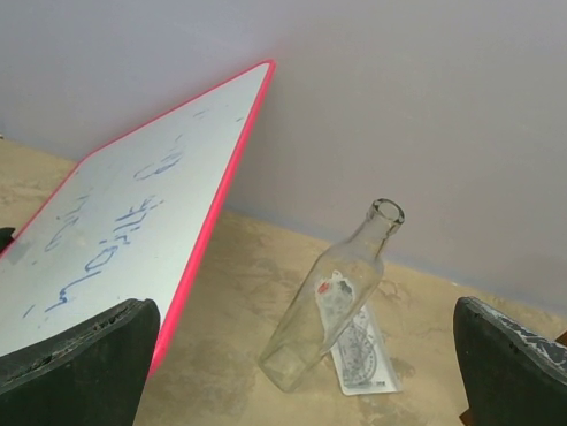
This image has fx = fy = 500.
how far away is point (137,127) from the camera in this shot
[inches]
Approximately 25.4 inches.

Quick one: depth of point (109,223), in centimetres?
Approximately 42.0 centimetres.

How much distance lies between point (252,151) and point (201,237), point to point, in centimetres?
Approximately 35.7 centimetres.

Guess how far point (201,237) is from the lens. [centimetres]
Approximately 30.8 centimetres.

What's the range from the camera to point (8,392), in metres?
Approximately 0.084 metres.

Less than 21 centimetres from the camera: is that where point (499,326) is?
Yes.

